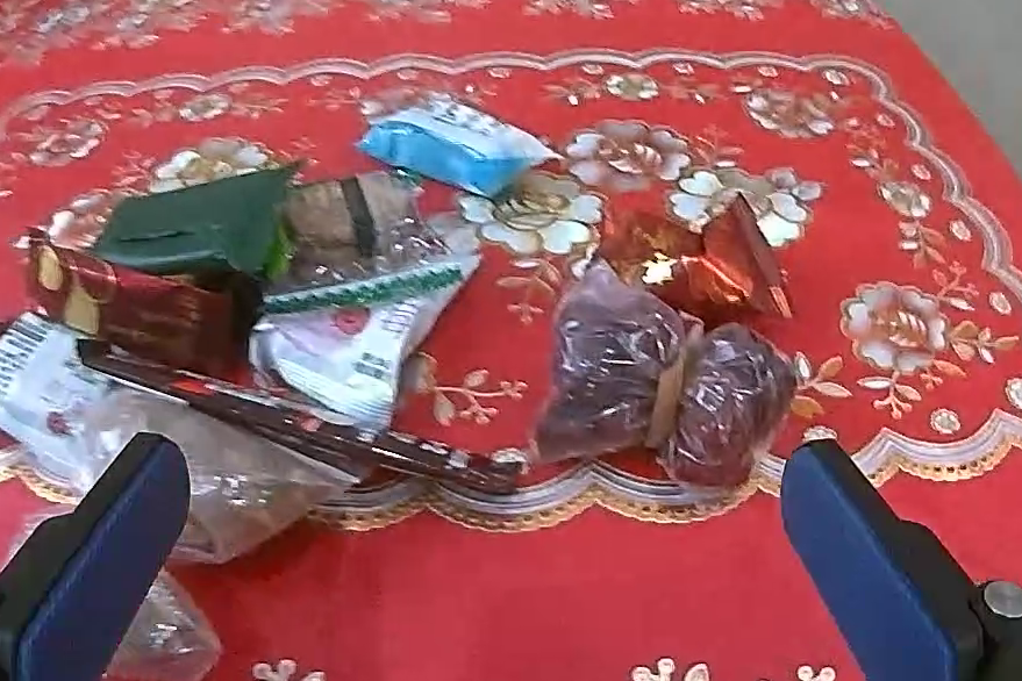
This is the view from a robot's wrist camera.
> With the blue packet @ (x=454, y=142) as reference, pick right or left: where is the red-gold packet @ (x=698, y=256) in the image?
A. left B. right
B. right
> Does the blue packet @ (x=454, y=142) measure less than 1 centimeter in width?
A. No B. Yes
A. No
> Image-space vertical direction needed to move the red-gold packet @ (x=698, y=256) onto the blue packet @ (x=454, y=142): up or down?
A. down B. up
B. up
